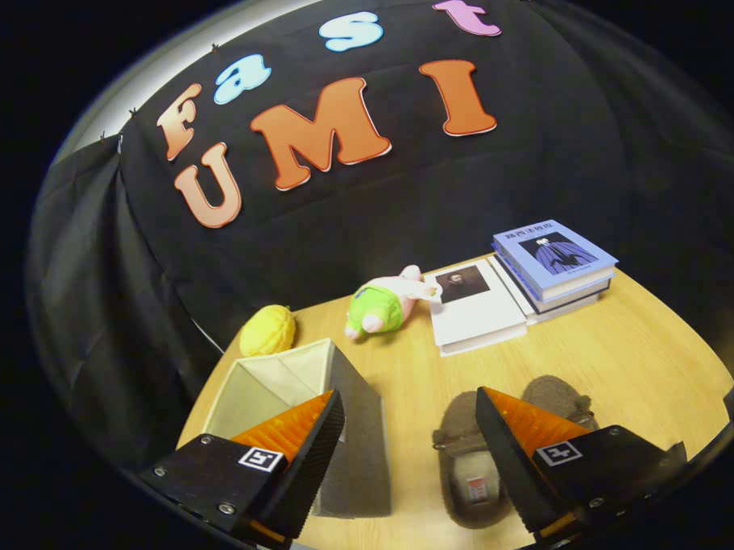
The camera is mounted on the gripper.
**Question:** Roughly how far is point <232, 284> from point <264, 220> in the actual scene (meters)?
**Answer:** It comes to 0.334 m.

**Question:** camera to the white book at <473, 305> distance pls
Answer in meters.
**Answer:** 0.459 m.

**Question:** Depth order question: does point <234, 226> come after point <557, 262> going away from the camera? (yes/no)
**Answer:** Yes.

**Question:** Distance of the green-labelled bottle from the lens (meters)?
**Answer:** I don't see a green-labelled bottle.

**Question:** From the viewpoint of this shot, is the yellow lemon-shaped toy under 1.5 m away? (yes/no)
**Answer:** Yes.

